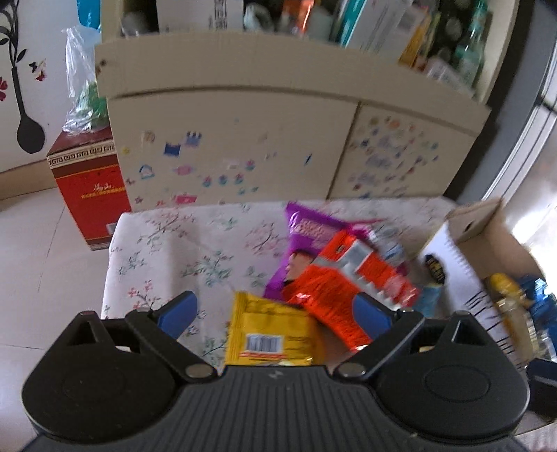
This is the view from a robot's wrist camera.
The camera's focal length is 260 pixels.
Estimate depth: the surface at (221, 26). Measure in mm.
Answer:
180 mm
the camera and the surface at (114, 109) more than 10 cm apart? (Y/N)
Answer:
Y
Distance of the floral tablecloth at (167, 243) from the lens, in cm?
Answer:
26.4 cm
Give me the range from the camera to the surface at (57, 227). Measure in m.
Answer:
0.564 m
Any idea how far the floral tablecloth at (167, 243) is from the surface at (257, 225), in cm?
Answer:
10.7 cm
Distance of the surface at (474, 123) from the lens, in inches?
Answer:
11.8 in
